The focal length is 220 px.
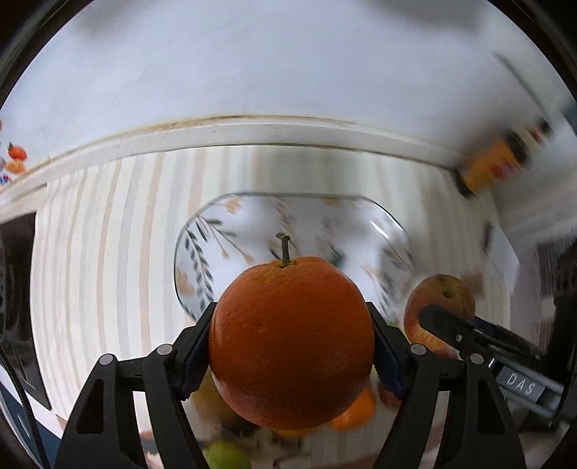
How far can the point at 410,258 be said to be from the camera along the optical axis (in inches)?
10.32

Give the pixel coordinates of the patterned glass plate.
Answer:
[379, 220]

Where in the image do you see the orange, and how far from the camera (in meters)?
(292, 343), 0.068 meters

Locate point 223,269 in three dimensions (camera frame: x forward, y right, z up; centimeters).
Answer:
(24.0, -7.5, -2.7)

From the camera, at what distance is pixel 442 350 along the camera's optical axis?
0.135m

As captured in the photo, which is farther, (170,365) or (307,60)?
(307,60)

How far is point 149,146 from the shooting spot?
0.797ft

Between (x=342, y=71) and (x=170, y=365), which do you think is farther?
(x=342, y=71)

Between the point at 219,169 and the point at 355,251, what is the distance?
0.212 meters

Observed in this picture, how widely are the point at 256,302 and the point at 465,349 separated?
143 mm

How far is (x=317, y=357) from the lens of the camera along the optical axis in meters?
0.066

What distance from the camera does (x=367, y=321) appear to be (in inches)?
3.21

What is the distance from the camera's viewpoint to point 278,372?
0.065 m

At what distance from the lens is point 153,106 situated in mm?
189

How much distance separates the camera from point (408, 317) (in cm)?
16.0

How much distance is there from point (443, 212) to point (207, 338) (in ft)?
1.293

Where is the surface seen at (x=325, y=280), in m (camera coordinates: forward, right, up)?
(0.083, 0.013, -0.014)

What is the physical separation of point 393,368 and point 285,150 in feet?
0.980
